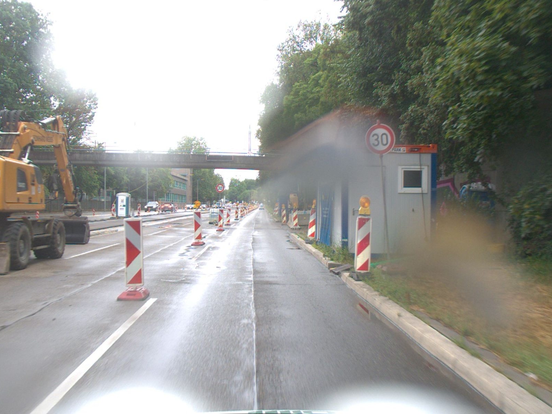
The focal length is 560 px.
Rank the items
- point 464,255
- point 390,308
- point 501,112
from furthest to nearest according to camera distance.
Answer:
point 464,255 → point 501,112 → point 390,308

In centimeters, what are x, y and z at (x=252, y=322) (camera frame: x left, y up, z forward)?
(31, -145, 735)

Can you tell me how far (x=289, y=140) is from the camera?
6707 centimetres

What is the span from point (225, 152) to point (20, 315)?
4841cm

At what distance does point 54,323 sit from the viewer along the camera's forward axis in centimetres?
706

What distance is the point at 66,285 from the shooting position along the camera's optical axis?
10196 millimetres

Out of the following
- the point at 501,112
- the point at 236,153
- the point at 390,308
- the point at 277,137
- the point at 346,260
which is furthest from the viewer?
the point at 277,137

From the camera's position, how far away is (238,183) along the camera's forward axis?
135 feet

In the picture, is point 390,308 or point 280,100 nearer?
point 390,308

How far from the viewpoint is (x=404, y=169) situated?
14410mm

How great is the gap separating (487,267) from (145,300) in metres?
7.69

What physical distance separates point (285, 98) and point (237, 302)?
187 feet

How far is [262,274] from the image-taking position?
40.5 feet

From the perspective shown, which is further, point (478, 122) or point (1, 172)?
point (1, 172)

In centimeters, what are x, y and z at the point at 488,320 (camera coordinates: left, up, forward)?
(-256, -130, 676)

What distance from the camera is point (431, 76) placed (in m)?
12.4

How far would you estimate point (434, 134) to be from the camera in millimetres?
16723

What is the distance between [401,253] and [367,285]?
175 inches

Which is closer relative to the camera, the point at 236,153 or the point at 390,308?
the point at 390,308

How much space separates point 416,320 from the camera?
7029 mm

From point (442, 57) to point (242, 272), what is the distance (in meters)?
6.32

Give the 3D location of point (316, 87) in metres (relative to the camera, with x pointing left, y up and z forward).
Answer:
(-4.55, 12.94, 63.24)

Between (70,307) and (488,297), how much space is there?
6.31m
